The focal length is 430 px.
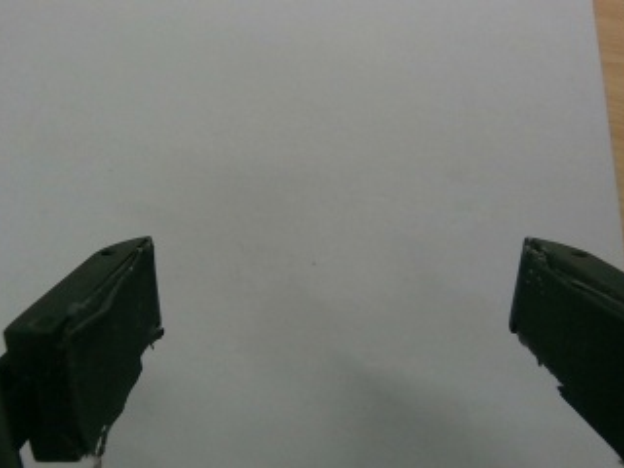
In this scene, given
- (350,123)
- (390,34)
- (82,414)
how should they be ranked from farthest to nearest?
1. (390,34)
2. (350,123)
3. (82,414)

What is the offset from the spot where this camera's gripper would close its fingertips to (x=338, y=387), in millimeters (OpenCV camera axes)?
(3, 41, 20)

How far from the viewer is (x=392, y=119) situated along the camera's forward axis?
0.204 metres

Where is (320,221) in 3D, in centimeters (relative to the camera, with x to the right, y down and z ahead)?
(0.3, -0.5, 16.6)

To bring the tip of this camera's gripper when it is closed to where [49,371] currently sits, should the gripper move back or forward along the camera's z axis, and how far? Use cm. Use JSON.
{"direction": "back", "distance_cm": 5.3}

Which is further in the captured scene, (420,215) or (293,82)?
(293,82)

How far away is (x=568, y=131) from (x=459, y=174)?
7.1cm

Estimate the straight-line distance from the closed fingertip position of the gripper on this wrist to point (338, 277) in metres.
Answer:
0.042

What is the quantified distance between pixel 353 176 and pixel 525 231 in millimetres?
73

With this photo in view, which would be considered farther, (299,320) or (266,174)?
(266,174)

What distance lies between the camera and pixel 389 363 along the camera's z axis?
13.8cm

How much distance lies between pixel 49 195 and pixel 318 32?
0.165 metres

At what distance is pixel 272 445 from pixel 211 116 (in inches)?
5.49

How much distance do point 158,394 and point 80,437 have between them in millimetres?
63

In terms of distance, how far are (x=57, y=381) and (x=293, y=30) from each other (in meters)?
0.225

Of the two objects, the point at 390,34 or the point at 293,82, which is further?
the point at 390,34

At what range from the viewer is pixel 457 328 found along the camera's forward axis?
0.148 m

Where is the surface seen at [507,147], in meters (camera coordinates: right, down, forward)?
(0.092, -0.041, 0.202)

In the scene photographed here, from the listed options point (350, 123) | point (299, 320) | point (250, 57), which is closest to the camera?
point (299, 320)

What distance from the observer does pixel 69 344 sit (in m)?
0.060

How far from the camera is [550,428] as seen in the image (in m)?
0.133

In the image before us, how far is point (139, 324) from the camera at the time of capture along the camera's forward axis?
83mm

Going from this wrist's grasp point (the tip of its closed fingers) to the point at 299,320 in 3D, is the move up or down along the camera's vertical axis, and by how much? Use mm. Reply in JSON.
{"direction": "down", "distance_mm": 23}

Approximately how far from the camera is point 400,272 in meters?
0.158

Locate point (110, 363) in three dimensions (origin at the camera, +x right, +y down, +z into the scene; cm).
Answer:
(-3.5, 2.2, 7.1)

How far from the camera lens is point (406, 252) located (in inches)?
6.41

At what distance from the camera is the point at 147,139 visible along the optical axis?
0.592 feet
